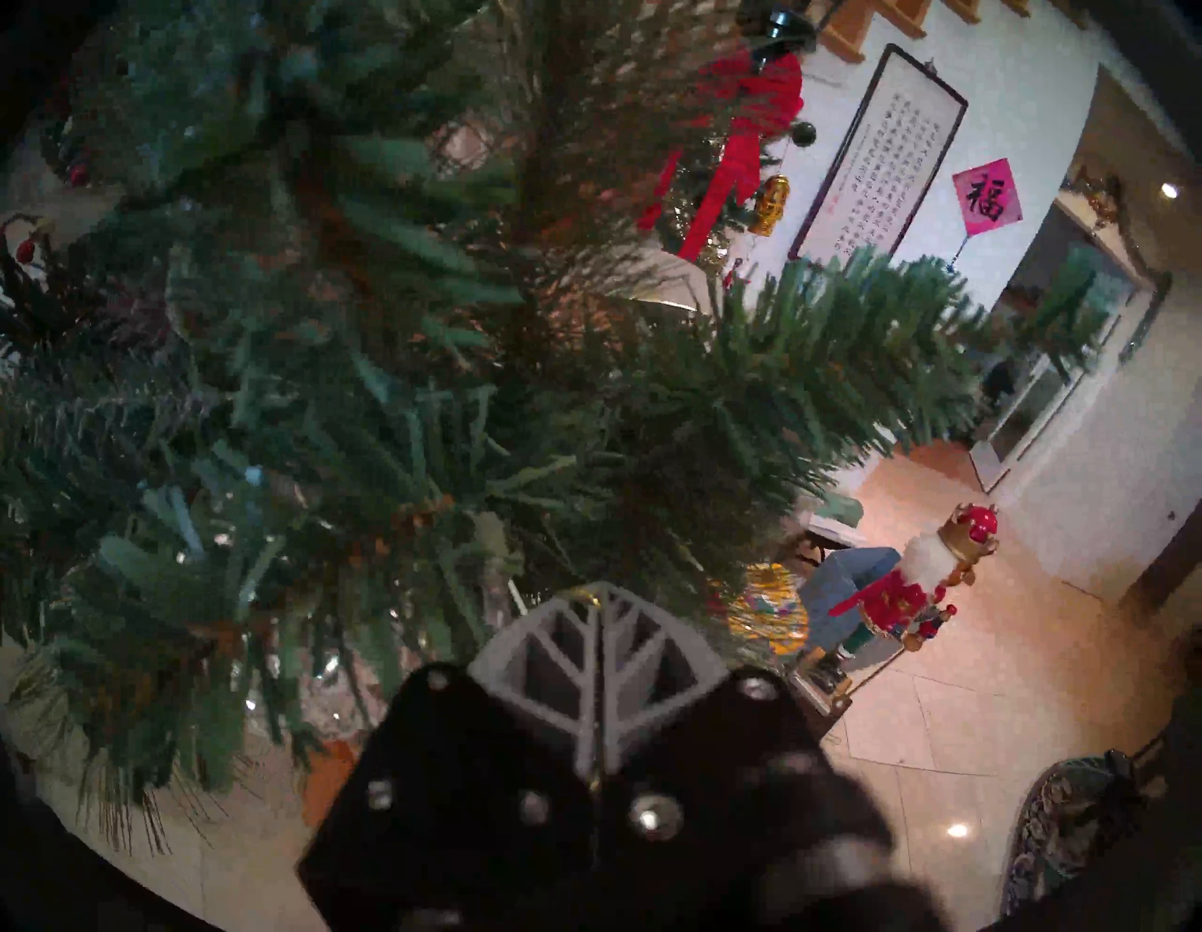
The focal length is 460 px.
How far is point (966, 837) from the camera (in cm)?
114.8
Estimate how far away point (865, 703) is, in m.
1.50
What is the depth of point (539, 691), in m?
0.09
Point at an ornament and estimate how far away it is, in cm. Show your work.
Position in the image: (770, 205)
Edge pixels: (761, 235), (779, 174)
Size in pixels = √((779 - 761)² + (235 - 174)²) = 64 px
Actual size ≈ 12.4 cm
Distance = focal length × actual size / size in pixels = 460 × 12.4 / 64 = 89.1 cm
